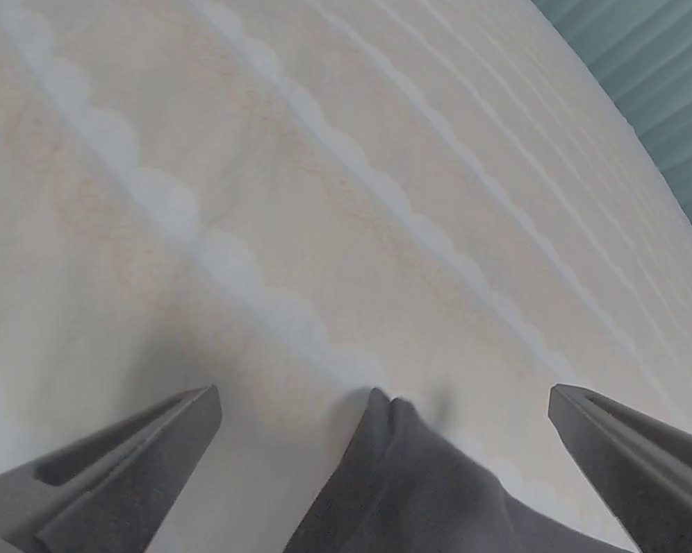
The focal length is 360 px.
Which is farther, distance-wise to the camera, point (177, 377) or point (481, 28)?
point (481, 28)

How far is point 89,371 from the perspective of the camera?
0.082 meters

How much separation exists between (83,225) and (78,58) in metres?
0.066

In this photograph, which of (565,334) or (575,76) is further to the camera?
(575,76)

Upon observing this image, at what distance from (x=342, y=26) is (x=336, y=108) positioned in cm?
7.6

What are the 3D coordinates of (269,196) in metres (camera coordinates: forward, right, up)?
(0.126, -0.028, 0.028)

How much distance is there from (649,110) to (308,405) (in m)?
1.628

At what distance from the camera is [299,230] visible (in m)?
0.128

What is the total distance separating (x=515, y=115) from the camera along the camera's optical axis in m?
0.277

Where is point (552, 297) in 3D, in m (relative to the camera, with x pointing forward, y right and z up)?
(0.203, 0.127, -0.016)

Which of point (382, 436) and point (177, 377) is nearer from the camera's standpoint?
point (177, 377)

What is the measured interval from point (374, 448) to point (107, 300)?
9.0cm

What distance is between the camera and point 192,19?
12.9cm

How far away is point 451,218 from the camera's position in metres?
0.175

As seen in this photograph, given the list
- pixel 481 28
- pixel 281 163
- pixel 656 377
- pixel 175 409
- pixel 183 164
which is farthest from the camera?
pixel 481 28

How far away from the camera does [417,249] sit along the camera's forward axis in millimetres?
156

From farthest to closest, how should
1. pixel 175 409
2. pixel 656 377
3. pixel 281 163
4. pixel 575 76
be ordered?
pixel 575 76 → pixel 656 377 → pixel 281 163 → pixel 175 409

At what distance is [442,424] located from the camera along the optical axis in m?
0.132

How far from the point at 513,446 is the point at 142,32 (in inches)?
9.26

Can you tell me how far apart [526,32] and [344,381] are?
67.0 centimetres

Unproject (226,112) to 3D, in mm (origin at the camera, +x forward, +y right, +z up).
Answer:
(126, -47, 61)

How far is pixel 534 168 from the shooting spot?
0.836ft

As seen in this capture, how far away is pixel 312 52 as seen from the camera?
162 millimetres
